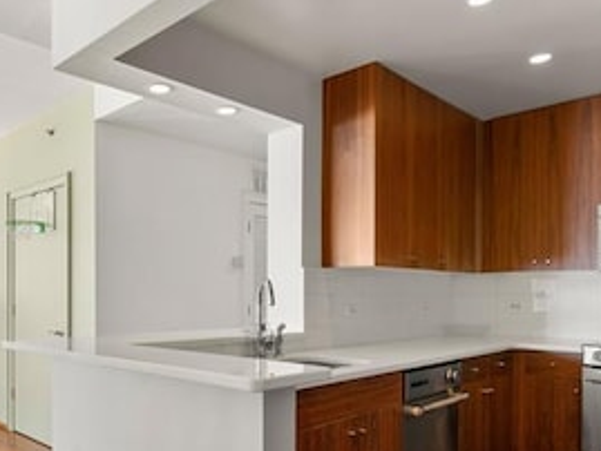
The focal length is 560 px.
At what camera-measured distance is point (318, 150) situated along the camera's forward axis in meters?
3.38

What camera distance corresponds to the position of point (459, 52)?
10.5 feet

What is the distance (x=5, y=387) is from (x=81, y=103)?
8.40 feet

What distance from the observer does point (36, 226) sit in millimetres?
4282

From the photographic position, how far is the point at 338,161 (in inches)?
132

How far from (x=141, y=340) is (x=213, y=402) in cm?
91

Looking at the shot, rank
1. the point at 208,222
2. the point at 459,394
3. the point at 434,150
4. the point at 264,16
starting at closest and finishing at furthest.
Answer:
1. the point at 264,16
2. the point at 459,394
3. the point at 434,150
4. the point at 208,222

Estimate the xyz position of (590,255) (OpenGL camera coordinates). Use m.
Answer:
(1.80, -0.24, -4.03)

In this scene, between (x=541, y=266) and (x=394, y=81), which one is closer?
(x=394, y=81)

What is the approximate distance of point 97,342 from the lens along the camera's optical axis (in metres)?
2.19

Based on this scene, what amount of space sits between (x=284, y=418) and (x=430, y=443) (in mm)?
1509

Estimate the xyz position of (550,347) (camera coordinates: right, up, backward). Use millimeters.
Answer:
(1526, -802, -3842)

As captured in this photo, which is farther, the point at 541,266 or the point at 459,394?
the point at 541,266

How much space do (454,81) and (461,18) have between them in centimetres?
84

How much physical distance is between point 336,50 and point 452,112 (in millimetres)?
1316

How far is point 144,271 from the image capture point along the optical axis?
4063mm

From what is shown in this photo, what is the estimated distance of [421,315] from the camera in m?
4.28

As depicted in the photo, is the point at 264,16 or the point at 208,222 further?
the point at 208,222

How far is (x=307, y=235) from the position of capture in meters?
3.26

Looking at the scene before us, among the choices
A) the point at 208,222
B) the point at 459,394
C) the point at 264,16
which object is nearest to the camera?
the point at 264,16

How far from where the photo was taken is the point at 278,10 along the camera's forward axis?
2564 mm

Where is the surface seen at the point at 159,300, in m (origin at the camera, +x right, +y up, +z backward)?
(-1.10, -0.58, -4.15)

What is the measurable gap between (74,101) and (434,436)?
3.32 m
